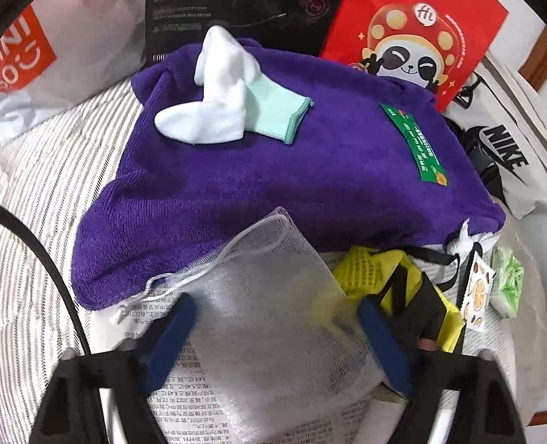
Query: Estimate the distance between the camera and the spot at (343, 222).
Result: ~12.2 centimetres
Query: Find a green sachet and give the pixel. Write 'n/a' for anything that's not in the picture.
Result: (416, 143)
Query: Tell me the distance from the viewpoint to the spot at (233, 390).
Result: ~9.8 centimetres
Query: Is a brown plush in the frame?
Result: no
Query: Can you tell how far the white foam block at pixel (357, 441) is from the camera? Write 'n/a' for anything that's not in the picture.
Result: n/a
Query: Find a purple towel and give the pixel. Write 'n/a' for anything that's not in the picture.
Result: (281, 181)
